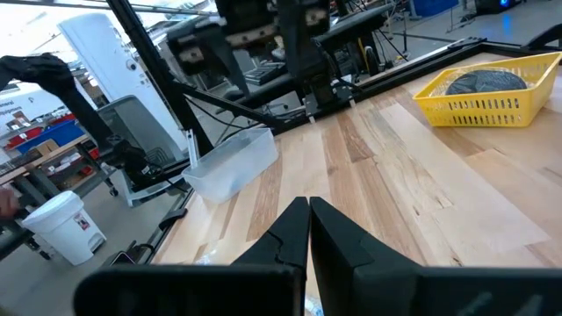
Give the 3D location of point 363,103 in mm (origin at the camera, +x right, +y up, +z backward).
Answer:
(197, 136, -687)

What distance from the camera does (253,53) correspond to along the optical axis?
0.336 metres

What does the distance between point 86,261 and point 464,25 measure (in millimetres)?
5090

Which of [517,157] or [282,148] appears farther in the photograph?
[282,148]

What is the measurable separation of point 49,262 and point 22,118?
184.6cm

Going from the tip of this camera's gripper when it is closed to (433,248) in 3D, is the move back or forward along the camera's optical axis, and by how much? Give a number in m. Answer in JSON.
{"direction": "forward", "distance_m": 0.159}

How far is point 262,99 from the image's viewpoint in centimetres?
111.8

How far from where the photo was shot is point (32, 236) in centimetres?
267.0

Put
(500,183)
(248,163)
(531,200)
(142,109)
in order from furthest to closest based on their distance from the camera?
(142,109) → (248,163) → (500,183) → (531,200)

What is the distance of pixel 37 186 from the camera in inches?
113.16

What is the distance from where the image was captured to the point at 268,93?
1114 mm

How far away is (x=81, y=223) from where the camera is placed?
260.5 cm

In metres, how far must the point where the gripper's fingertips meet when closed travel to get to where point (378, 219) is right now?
0.250

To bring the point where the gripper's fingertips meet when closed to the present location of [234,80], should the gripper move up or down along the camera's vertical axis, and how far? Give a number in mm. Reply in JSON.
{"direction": "up", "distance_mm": 99}

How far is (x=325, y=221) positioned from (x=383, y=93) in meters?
0.674

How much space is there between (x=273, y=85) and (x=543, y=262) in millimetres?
993

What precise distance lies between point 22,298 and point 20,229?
0.603m

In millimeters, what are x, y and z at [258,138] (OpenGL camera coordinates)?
(-47, 44, -583)

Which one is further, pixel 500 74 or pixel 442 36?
pixel 442 36

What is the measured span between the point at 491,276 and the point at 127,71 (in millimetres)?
4163

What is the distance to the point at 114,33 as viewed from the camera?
11.208ft

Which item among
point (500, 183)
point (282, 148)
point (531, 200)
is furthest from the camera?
point (282, 148)

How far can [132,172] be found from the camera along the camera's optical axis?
2.666ft

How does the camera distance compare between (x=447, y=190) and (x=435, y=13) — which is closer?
(x=447, y=190)

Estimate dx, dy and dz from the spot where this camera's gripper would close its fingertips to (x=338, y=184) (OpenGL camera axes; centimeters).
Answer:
(7.6, -2.0, -32.2)

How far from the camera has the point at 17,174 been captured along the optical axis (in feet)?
8.857

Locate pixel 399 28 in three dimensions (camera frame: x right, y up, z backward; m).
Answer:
(1.926, 2.130, -4.593)
